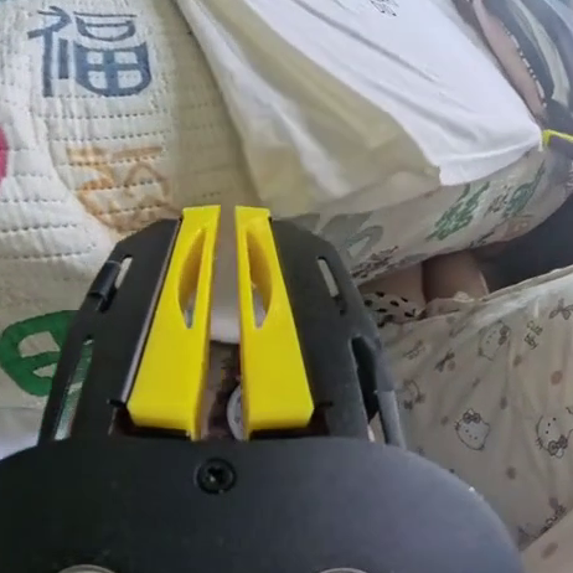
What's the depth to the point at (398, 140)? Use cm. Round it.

31 centimetres

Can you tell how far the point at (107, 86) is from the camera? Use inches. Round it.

8 inches

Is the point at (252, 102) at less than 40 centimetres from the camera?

yes

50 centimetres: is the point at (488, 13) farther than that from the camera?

yes

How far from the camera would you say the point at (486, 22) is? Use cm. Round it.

78 centimetres

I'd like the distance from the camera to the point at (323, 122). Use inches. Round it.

12 inches

